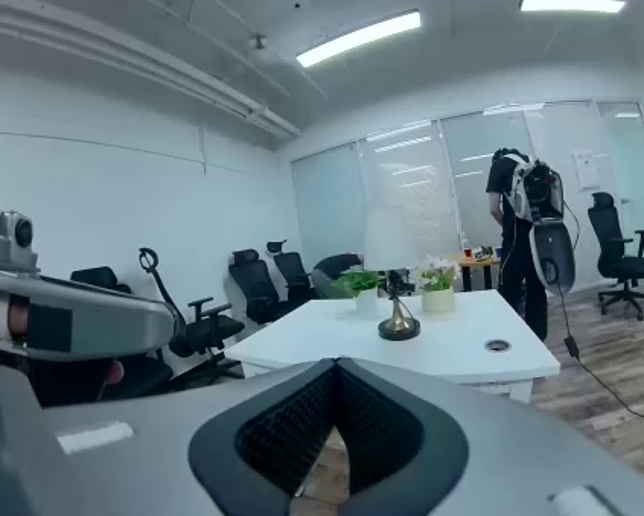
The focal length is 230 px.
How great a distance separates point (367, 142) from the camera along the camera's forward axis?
2640mm

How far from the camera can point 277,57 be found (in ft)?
7.239

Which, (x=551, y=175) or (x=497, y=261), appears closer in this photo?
(x=551, y=175)

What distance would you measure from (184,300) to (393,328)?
195.0cm

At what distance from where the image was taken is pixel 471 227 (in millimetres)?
2241

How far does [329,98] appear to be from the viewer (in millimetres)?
2735

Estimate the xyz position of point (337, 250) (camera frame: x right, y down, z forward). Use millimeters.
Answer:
(200, -101, 3038)

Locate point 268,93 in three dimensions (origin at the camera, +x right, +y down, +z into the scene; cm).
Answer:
(-80.2, -233.4, 283.4)

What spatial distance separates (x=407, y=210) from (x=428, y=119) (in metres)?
1.125

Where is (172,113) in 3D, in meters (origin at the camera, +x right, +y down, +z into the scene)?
(-1.515, -1.414, 1.861)

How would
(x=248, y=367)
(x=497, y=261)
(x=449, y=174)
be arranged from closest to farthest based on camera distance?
(x=248, y=367) → (x=497, y=261) → (x=449, y=174)

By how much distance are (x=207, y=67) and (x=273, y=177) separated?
1608 mm

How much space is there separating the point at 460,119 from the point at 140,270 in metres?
3.483

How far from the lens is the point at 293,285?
249.0cm

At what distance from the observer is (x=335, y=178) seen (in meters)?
2.909

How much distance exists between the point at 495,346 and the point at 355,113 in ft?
9.935

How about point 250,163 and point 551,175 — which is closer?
point 551,175

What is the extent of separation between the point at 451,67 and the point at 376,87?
3.123ft

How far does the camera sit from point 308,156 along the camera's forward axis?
303.4 cm

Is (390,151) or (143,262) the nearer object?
(143,262)

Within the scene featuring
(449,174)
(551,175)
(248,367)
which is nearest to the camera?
(248,367)

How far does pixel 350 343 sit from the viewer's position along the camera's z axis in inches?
24.82

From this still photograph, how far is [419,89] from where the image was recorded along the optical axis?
2206 mm
